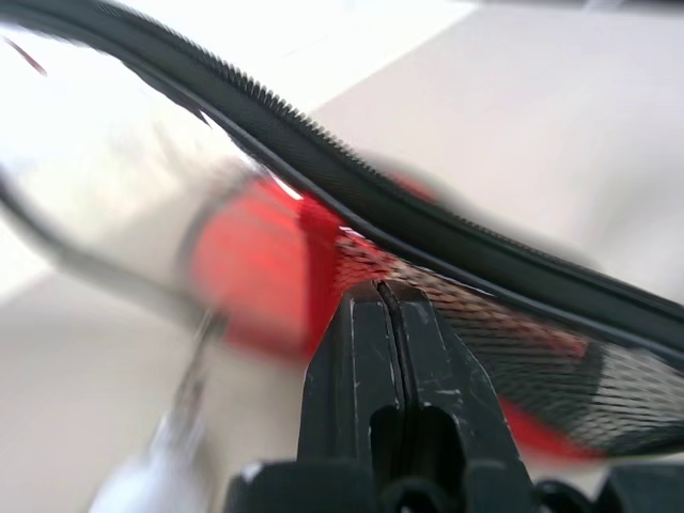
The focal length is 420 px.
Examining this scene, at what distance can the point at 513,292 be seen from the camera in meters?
0.081

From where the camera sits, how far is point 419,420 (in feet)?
0.199

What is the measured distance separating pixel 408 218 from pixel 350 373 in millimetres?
33

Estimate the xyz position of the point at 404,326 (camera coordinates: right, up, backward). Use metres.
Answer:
(0.011, -0.012, -0.071)

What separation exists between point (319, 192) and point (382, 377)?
0.039m

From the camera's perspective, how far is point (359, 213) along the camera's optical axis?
0.272ft

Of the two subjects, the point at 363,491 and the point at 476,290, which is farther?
the point at 476,290

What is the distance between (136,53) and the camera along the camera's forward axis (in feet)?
0.267

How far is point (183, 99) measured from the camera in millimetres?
84

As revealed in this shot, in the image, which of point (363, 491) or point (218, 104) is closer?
point (363, 491)

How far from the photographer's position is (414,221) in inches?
3.20

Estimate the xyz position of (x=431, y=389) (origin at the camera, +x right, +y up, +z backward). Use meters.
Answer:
(0.013, -0.019, -0.062)

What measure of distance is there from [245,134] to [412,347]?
0.052 metres

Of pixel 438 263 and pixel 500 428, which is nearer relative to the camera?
pixel 500 428

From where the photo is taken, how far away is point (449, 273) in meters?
0.083

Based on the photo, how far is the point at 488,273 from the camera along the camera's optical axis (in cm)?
8.1

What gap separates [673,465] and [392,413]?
35 millimetres

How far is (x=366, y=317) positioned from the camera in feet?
0.239

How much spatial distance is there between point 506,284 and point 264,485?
0.182ft

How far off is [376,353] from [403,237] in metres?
0.025

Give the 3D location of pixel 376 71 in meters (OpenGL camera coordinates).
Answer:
(0.041, 0.220, -0.493)
